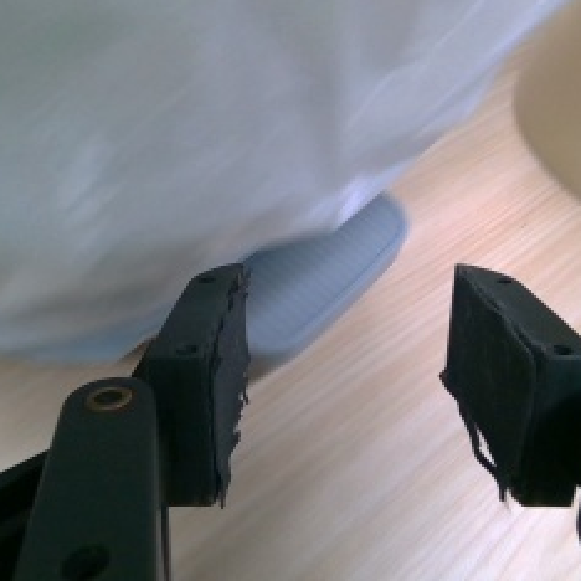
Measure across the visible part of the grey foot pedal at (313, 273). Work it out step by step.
Actual size ≈ 2.9 cm
Edge pixels: (293, 244), (341, 313)
Size in the image = √((341 − 293)² + (313 − 244)²) = 84 px
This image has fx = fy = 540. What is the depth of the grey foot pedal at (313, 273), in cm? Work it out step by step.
Depth = focal length × actual size / size in the image = 540 × 2.9 / 84 = 18.6 cm
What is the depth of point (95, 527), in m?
0.051
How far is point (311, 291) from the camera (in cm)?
17.3
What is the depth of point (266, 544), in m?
0.135
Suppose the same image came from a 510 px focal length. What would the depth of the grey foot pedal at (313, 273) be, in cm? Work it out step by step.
Depth = focal length × actual size / size in the image = 510 × 2.9 / 84 = 17.6 cm
